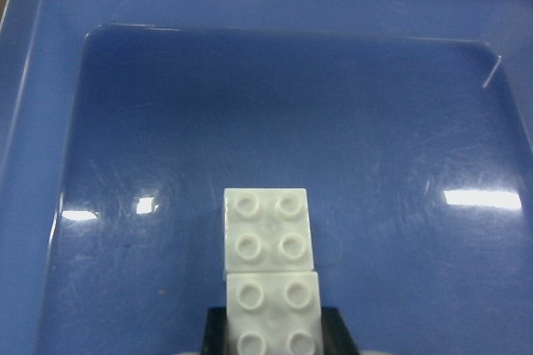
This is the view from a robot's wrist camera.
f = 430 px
Prompt: Could you estimate how far the block located at [272, 306] is from the fingertips of the gripper? No need to be exact. Reply in plain English.
Response: Right now, the block located at [272, 306] is 20 millimeters from the gripper tips.

